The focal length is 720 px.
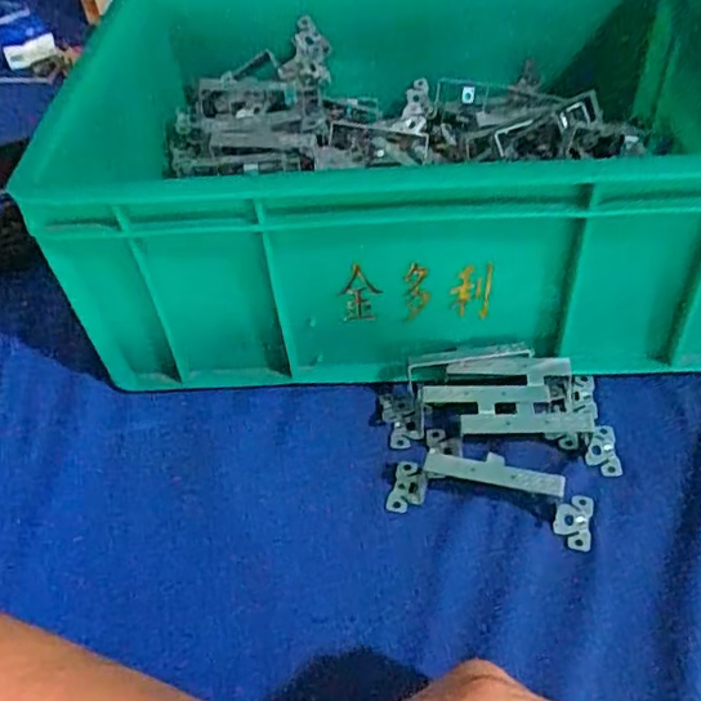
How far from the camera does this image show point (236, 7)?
1.935 feet

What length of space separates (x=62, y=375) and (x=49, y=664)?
22.1 centimetres

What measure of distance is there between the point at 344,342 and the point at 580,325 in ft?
0.448

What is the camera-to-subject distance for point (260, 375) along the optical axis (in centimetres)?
45.1

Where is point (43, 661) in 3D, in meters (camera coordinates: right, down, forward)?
(-0.121, 0.123, 0.281)

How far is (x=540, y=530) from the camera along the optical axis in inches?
14.30

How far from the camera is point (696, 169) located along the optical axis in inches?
12.97

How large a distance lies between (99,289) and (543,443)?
25.6 cm

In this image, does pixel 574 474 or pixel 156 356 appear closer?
pixel 574 474

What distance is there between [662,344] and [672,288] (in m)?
0.042

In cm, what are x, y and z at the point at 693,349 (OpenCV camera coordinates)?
(20.2, 0.0, 41.8)

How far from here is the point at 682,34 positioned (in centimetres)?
53.3

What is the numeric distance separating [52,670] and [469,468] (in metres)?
0.206

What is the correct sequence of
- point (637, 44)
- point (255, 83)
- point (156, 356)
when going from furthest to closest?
point (637, 44) → point (255, 83) → point (156, 356)

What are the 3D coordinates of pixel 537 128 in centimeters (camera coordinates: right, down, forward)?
(13.3, -15.6, 51.6)

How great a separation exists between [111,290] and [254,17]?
0.319m

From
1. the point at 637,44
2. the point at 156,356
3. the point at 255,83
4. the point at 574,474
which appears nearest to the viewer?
the point at 574,474

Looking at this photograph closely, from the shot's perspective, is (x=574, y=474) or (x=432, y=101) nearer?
(x=574, y=474)

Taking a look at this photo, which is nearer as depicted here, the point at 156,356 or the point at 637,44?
the point at 156,356

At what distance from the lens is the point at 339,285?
0.396 meters

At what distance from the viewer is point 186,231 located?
1.181 ft

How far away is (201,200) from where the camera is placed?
1.129 ft

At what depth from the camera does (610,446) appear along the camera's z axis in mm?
396
